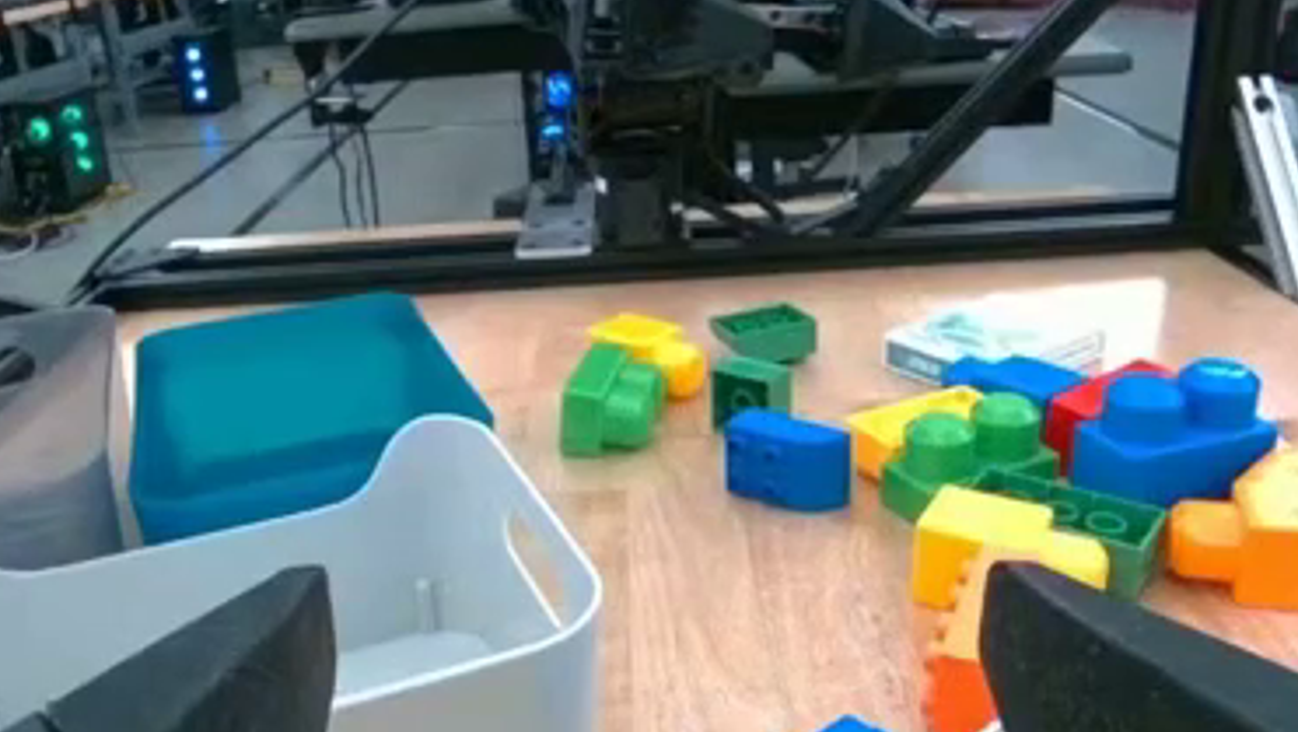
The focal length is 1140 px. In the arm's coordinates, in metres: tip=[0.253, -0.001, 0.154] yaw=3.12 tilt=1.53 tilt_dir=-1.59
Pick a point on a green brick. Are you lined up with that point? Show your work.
Green brick: at (617, 390)
Spot straight below the gripper: below the picture
Offset right in the picture ≈ 0.013 m
Offset up in the picture ≈ 0.394 m
Picture right, in the arm's axes = (cos(yaw), sin(yaw)) = (cos(3.12), sin(3.12)) = (-1.000, 0.022)
Picture up, in the arm's axes = (-sin(yaw), cos(yaw)) = (-0.022, -1.000)
Move = offset right × picture right + offset up × picture up = 0.013 × (-1.000, 0.022) + 0.394 × (-0.022, -1.000) = (-0.022, -0.394) m
Goal = tip + move = (0.253, -0.001) + (-0.022, -0.394) = (0.231, -0.395) m
Length of the move = √((-0.022)² + (-0.394)²) = 0.395 m
Lined up (within 0.02 m)? 0.395 ≥ 0.02, so no
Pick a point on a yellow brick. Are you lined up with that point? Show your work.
Yellow brick: at (879, 425)
Spot straight below the gripper: below the picture
Offset right in the picture ≈ 0.119 m
Offset up in the picture ≈ 0.337 m
Picture right, in the arm's axes = (cos(yaw), sin(yaw)) = (cos(3.12), sin(3.12)) = (-1.000, 0.022)
Picture up, in the arm's axes = (-sin(yaw), cos(yaw)) = (-0.022, -1.000)
Move = offset right × picture right + offset up × picture up = 0.119 × (-1.000, 0.022) + 0.337 × (-0.022, -1.000) = (-0.126, -0.334) m
Goal = tip + move = (0.253, -0.001) + (-0.126, -0.334) = (0.127, -0.335) m
Length of the move = √((-0.126)² + (-0.334)²) = 0.357 m
Lined up (within 0.02 m)? 0.357 ≥ 0.02, so no
